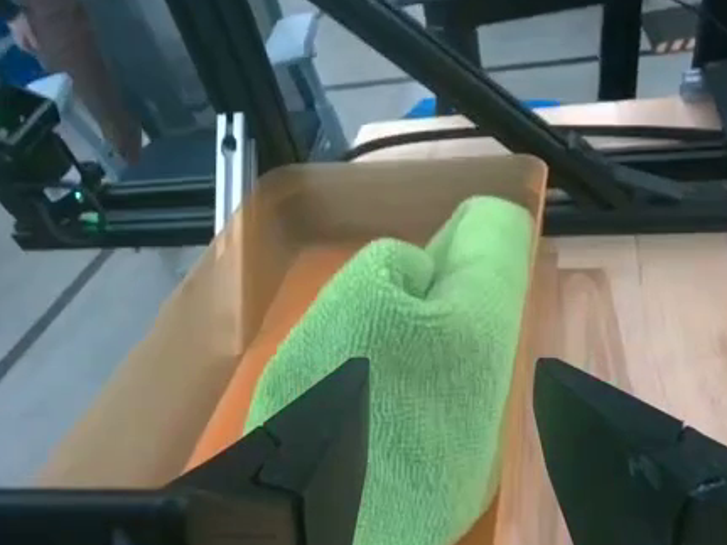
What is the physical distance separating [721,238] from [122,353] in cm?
171.2

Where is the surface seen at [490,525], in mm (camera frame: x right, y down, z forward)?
(54, 108, 227)

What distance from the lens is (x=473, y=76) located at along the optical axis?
0.990 feet

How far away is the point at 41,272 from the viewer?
7.308 feet

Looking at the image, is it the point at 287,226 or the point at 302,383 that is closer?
the point at 302,383

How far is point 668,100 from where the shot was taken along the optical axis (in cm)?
43.8

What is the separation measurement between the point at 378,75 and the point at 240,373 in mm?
2529

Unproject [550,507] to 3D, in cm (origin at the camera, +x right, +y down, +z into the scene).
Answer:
(8.1, 10.1, 22.7)

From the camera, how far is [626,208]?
1.067 ft

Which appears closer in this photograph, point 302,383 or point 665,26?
point 302,383

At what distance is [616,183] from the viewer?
317mm

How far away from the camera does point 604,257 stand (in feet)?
1.081

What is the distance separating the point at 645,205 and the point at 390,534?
0.254 m

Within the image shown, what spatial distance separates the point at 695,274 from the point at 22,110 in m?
0.505

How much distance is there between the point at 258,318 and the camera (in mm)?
360

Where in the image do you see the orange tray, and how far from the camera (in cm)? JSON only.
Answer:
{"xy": [238, 265], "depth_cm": 34.6}

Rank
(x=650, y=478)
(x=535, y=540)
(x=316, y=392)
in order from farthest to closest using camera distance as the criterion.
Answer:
(x=535, y=540)
(x=316, y=392)
(x=650, y=478)

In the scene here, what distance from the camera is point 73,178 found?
49.9 centimetres
